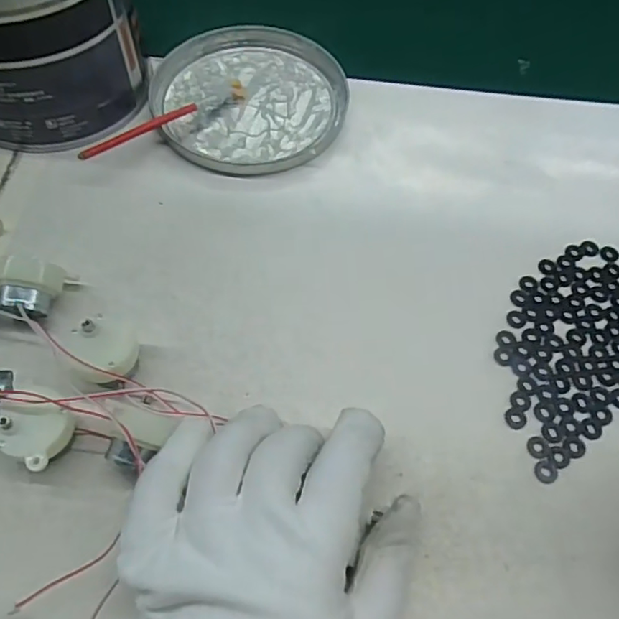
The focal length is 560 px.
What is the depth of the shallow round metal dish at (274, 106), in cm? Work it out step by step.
Edges: (148, 100), (349, 100)
Physical size ≈ 13.7 cm
Apparent size = 349 - 148 = 201 px
Depth = focal length · physical size / apparent size = 560 · 13.7 / 201 = 38.2 cm
